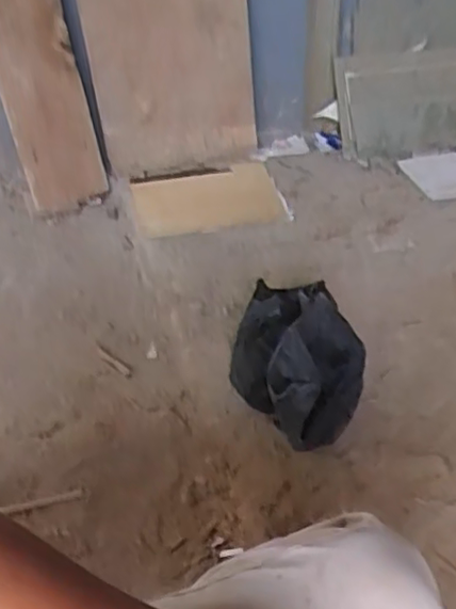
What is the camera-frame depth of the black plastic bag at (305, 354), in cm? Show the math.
Edges: (296, 286), (296, 450)
True size parallel to the image plane ~ 24.8 cm
Size in pixels = 450 - 286 = 164 px
Focal length ~ 680 px
Distance from the camera = focal length * true size / size in pixels = 680 * 24.8 / 164 = 102.8 cm
